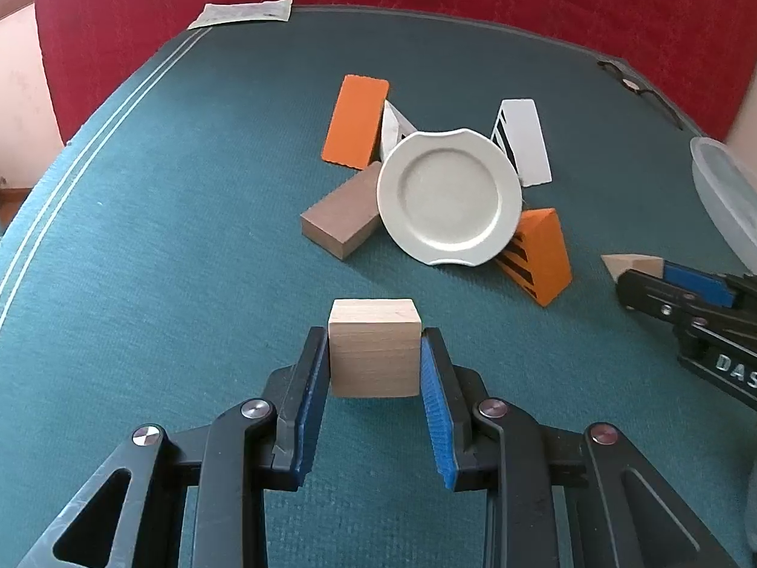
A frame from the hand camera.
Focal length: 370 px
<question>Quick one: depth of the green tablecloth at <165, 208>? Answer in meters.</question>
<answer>0.186 meters</answer>
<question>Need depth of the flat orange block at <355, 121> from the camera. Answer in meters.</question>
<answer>0.219 meters</answer>
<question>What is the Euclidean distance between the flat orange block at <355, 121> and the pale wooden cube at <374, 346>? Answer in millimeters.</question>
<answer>150 millimeters</answer>
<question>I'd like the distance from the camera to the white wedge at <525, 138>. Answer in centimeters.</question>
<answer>22.9 centimeters</answer>
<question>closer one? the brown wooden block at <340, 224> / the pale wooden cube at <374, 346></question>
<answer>the pale wooden cube</answer>
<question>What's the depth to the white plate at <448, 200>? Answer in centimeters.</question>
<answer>16.8 centimeters</answer>
